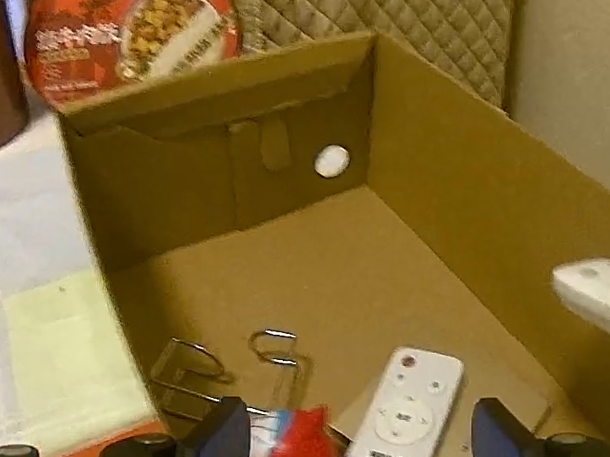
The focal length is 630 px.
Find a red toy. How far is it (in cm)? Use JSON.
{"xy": [294, 454], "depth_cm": 25.9}
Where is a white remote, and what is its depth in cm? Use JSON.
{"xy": [408, 420], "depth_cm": 30.6}
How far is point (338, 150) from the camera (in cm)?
44.6
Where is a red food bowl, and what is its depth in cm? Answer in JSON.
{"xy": [134, 34], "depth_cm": 51.3}
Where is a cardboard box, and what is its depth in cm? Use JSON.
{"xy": [463, 160], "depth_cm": 36.4}
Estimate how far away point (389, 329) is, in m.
0.38
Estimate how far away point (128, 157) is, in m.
0.35
